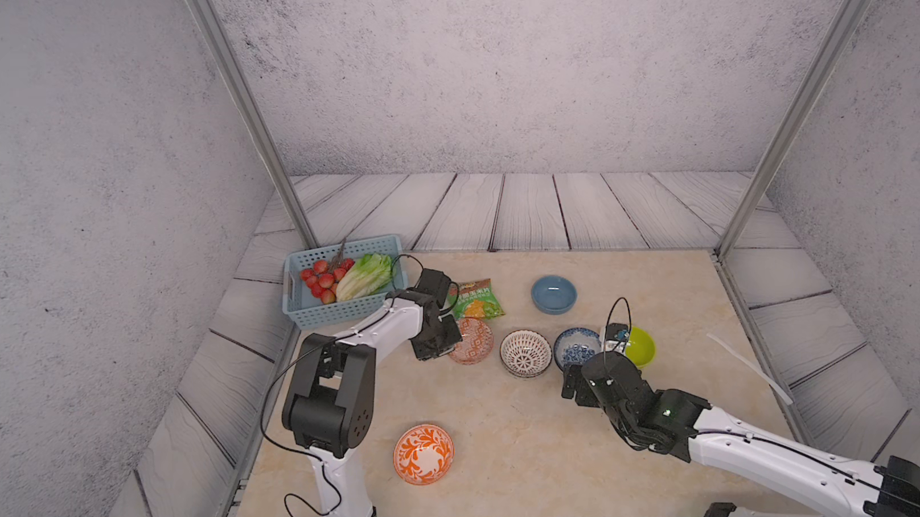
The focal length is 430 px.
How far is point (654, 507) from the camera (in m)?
0.804
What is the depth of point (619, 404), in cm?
61.0
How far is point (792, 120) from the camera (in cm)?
94.8
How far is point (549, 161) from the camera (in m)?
1.057
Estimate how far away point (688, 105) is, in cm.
95.1
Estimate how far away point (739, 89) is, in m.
0.926
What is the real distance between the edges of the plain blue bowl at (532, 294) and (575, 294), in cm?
11.0
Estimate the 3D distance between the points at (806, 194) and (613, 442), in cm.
68.6
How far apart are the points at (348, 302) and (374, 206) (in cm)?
28.0
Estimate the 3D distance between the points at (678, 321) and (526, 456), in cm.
52.1
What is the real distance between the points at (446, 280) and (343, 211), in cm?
49.6
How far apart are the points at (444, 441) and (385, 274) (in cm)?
46.9
